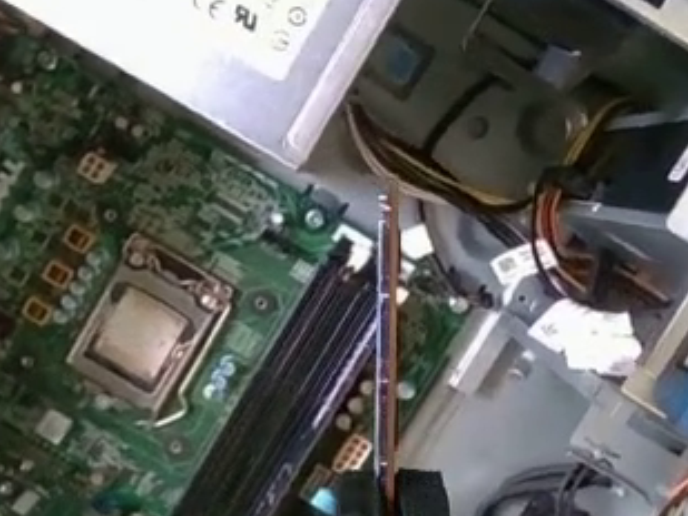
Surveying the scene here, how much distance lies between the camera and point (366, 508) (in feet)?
0.49

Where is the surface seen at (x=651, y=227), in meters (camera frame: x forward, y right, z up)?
(0.251, 0.087, 0.008)

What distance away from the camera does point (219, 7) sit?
0.23m

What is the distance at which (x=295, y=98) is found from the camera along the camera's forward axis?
0.23m

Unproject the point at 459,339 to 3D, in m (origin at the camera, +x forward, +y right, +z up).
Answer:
(0.395, 0.051, -0.036)

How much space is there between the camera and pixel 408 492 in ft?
0.51

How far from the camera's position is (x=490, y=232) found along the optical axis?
0.38m

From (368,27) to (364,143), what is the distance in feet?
0.44

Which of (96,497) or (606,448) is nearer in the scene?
(606,448)

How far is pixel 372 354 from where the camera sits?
37.6 cm

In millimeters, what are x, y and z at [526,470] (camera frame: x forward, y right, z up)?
(410, 85, -99)

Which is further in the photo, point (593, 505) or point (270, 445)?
point (593, 505)

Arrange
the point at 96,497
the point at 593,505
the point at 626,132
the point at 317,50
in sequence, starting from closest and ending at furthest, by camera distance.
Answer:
1. the point at 317,50
2. the point at 626,132
3. the point at 96,497
4. the point at 593,505

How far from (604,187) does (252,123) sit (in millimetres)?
138

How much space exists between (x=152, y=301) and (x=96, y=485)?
8.5cm

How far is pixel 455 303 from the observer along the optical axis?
1.261 feet

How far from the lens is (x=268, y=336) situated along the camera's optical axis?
1.263 ft

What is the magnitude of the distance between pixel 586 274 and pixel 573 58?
150 mm

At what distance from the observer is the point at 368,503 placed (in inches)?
6.00

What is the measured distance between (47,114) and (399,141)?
150 millimetres

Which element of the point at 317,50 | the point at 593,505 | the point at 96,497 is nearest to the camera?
the point at 317,50

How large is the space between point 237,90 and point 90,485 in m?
0.22
